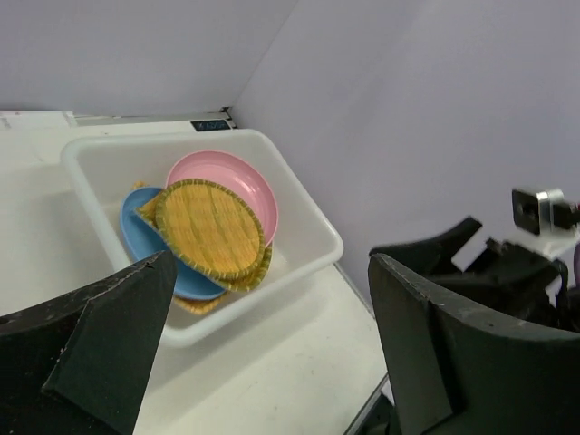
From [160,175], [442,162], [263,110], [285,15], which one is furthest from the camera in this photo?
[263,110]

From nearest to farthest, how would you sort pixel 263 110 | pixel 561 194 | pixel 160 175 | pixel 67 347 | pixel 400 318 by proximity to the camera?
pixel 67 347 → pixel 400 318 → pixel 561 194 → pixel 160 175 → pixel 263 110

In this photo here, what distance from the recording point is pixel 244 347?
0.573 metres

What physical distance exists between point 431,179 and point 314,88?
33.1 cm

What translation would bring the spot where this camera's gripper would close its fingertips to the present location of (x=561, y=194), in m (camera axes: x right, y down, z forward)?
(0.255, -0.041, 0.166)

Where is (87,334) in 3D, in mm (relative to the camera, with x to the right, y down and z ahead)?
(-48, 28, 87)

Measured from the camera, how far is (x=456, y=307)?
8.7 centimetres

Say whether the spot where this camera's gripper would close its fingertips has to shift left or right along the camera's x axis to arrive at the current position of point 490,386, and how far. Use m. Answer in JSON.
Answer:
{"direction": "right", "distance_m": 0.042}

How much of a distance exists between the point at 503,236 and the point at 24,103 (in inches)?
34.47

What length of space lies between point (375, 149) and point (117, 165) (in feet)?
1.658

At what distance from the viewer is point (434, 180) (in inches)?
27.58

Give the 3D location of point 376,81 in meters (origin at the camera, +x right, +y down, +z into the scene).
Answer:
(0.190, -0.285, 0.721)

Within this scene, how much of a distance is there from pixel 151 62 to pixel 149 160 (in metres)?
0.251

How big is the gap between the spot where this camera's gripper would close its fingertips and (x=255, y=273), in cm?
40.7

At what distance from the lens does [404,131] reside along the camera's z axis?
0.712m

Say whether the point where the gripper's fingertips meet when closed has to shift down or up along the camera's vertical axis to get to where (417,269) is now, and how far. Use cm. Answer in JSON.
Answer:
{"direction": "down", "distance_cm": 3.5}

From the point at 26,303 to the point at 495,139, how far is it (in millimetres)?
757

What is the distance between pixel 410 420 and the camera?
102 millimetres

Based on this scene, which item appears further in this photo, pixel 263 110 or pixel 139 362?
pixel 263 110

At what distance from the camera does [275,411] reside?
54.2cm

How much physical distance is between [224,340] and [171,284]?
1.453 feet

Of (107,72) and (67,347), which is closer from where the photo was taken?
(67,347)

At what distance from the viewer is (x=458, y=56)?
62.2 cm

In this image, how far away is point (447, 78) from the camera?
64.1 cm

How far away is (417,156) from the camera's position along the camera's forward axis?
709 millimetres

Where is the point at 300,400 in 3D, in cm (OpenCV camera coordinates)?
(2.8, 29.1, 57.6)

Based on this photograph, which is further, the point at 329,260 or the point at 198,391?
the point at 329,260
